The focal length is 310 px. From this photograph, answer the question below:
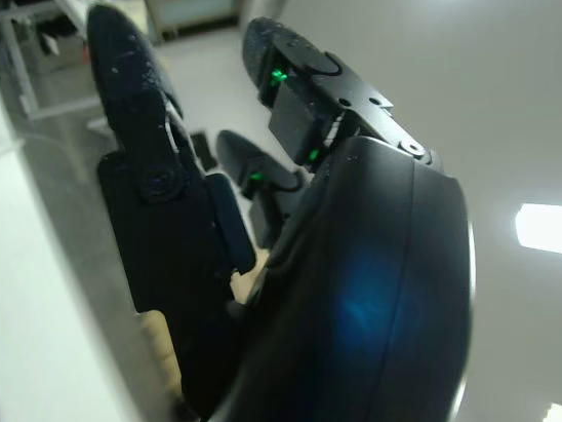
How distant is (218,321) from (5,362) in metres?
0.412

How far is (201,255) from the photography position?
7.2 cm

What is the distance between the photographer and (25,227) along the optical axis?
447 mm

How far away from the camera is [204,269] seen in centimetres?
7.2

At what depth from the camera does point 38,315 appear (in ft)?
1.332

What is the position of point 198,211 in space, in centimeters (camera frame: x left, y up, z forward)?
(2.0, 0.0, 7.4)

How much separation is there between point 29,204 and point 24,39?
311.3 centimetres

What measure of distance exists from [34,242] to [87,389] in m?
0.248

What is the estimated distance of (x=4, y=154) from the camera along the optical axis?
1.455ft

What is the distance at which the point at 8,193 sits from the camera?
0.431 meters

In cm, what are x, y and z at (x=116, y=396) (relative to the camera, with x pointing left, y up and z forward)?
(30.7, -34.7, 55.1)

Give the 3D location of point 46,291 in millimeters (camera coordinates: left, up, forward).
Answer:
(362, -124, 446)

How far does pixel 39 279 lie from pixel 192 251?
51.2cm

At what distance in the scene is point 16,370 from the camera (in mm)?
331

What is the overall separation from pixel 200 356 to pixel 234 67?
511.8cm

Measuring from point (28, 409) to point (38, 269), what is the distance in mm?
201

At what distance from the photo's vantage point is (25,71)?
7.702 ft

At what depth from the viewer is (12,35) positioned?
89.91 inches
